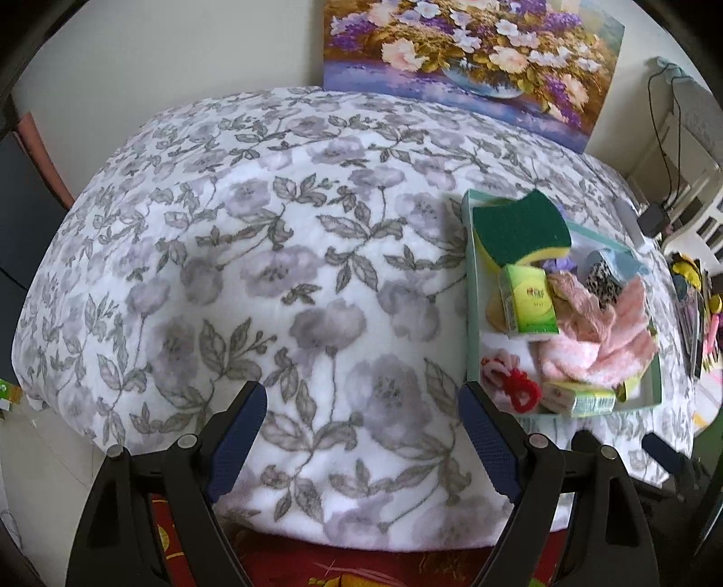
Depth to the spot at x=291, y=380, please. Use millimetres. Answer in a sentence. The distance between the camera and the spot at x=291, y=380 comes out to 213 millimeters.
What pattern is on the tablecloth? It has a pattern of greyish-purple flowers and grey leaves on white.
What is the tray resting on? It is resting on a table covered with a soft-looking cloth.
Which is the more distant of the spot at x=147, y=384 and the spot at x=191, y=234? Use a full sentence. Comparing the spot at x=147, y=384 with the spot at x=191, y=234, the object at greater depth is the spot at x=191, y=234.
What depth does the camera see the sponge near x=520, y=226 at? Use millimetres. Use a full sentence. Looking through the camera, the sponge near x=520, y=226 is about 231 millimeters away.
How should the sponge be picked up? Grip it gently by its sides, since it is soft and can squash.
